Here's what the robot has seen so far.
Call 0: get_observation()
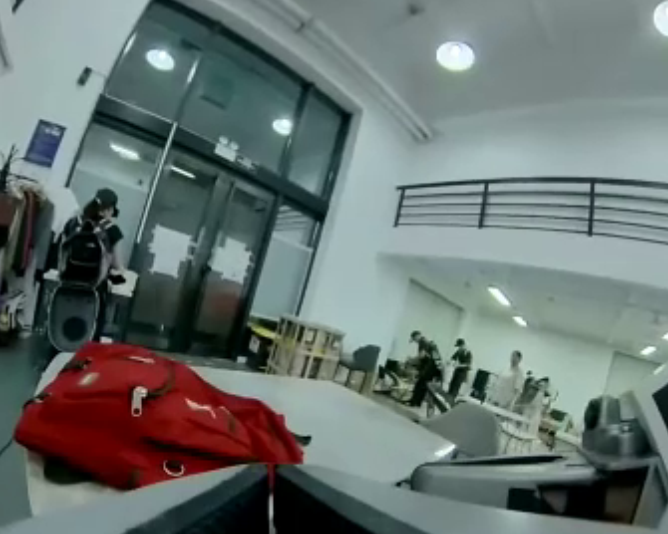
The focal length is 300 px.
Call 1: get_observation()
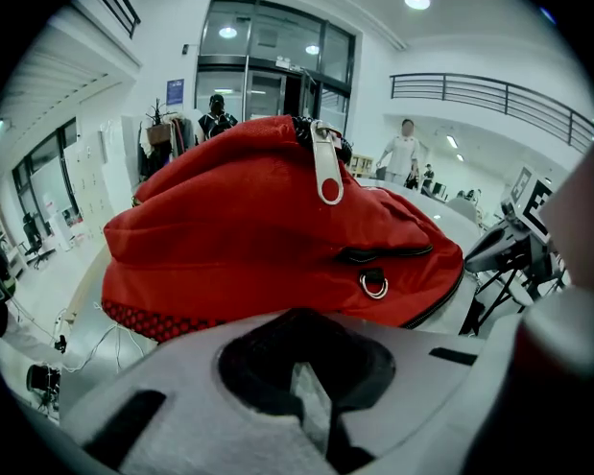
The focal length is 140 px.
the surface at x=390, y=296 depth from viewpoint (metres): 0.12
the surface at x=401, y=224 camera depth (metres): 0.14
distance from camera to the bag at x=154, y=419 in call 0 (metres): 0.33
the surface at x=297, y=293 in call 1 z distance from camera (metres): 0.11
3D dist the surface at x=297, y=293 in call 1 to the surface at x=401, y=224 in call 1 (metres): 0.13
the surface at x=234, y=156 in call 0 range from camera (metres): 3.70
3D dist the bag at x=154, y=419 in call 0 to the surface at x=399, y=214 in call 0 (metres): 5.50
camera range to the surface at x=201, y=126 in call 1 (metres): 1.17
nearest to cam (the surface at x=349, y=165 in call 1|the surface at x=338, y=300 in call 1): surface at x=338, y=300 in call 1
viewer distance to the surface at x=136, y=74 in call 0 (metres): 2.82
